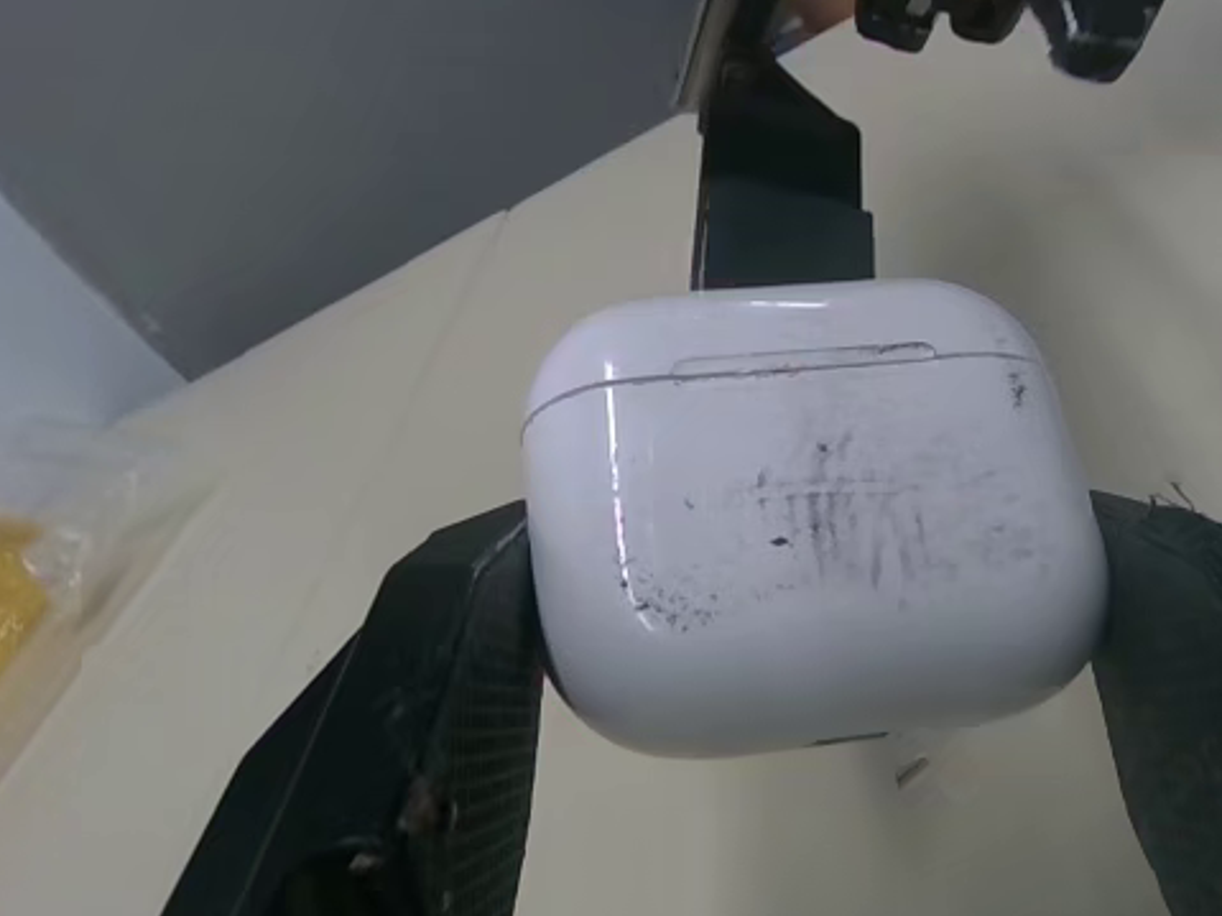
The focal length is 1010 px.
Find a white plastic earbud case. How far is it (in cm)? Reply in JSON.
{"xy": [812, 506], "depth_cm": 8.5}
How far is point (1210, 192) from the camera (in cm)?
27.2
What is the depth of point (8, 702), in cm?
46.0
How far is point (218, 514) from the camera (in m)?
0.530
